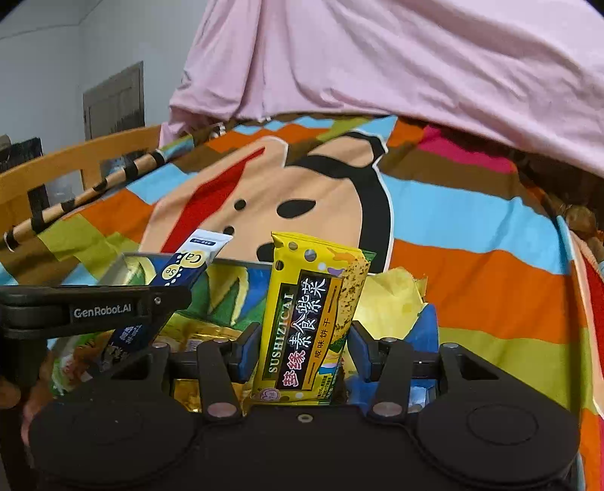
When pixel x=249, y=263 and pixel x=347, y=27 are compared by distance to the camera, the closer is pixel x=249, y=263.
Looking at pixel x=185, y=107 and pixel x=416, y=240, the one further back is pixel x=185, y=107.
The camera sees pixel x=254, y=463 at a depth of 41mm.
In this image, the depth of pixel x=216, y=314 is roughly 270mm.
